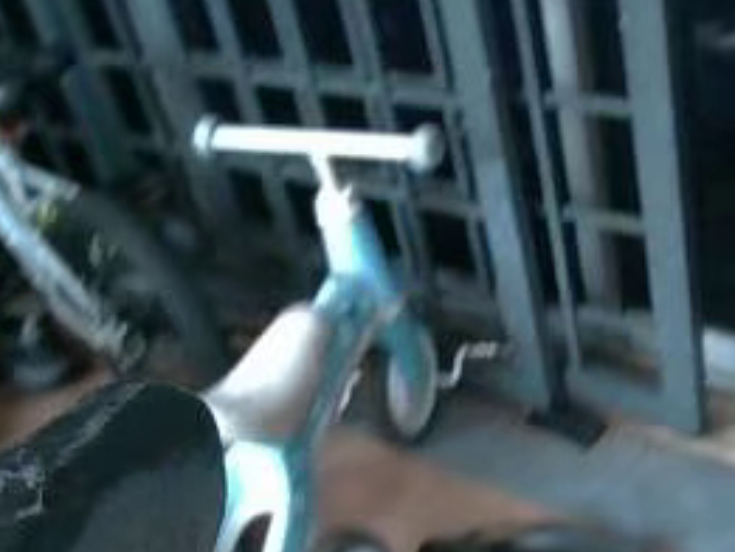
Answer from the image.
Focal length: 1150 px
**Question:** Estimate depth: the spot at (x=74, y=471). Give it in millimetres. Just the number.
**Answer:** 78

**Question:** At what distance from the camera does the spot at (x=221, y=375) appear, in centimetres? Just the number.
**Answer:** 132.2

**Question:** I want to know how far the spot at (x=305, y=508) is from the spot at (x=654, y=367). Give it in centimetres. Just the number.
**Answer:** 44.2

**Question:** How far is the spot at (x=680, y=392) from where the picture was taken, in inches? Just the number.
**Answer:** 49.2

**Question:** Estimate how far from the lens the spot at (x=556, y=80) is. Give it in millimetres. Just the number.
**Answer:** 1189

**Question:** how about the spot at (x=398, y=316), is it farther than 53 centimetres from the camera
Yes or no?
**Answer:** Yes.

